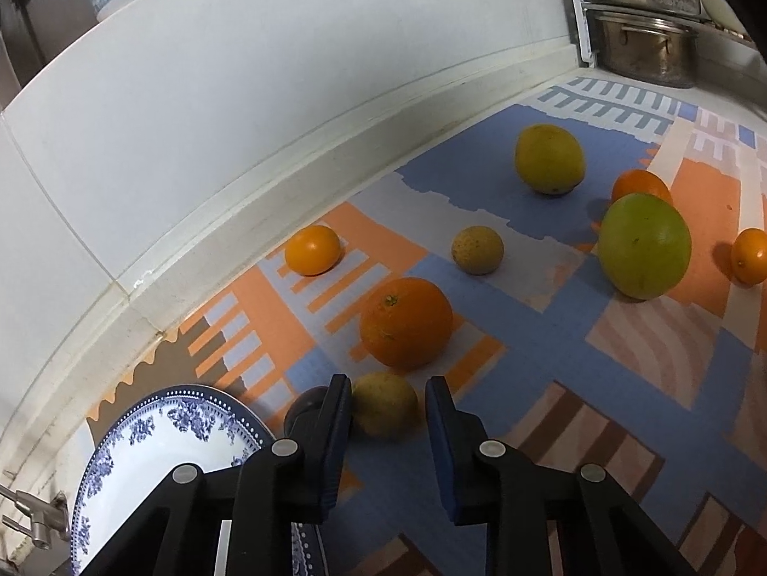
Input: The small yellow fruit at (478, 248) is fixed in place; which horizontal direction should the blue-and-white plate at (201, 426) be shifted to reach it?
Output: Right
Input: In the displayed image, does the small yellow fruit at (478, 248) lie down or up relative to the blue-and-white plate at (201, 426)?
Output: Up
Input: Would the robot find the small yellow fruit at (478, 248) too wide for its fingers, which open to 0.06 m?
Output: No
